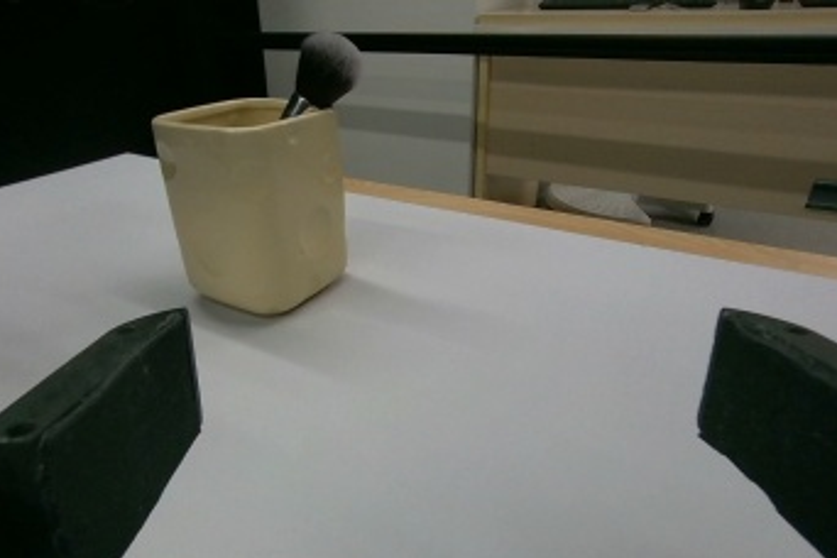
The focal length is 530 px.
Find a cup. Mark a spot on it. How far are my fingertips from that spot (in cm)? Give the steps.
Where the fingertips would meet: pixel (442, 324), depth ≈ 11.2 cm
Cup: pixel (255, 201), depth ≈ 27.0 cm
Forward = object depth − fingertip depth = 27.0 − 11.2 = 15.8 cm
Right of the fingertips ≈ -8.2 cm
Down from the fingertips ≈ -5.3 cm
Total distance = √(forward² + right² + down²) = √(15.8² + (-8.2)² + (-5.3)²) = 18.6 cm
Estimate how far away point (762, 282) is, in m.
0.33
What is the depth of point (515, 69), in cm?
139.2
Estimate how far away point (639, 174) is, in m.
1.35
